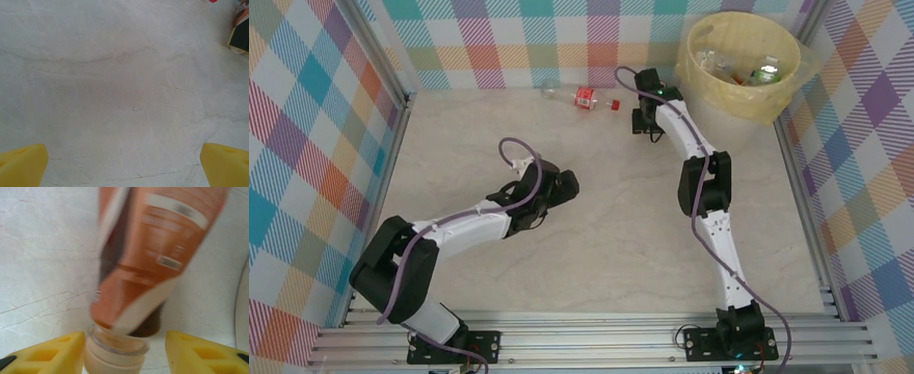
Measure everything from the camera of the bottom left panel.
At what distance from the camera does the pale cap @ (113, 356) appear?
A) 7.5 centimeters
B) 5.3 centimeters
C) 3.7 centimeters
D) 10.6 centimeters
A

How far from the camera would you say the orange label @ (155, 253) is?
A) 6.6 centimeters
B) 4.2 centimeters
A

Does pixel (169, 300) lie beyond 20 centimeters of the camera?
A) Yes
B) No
B

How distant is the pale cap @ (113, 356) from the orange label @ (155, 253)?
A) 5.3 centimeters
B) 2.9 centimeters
A

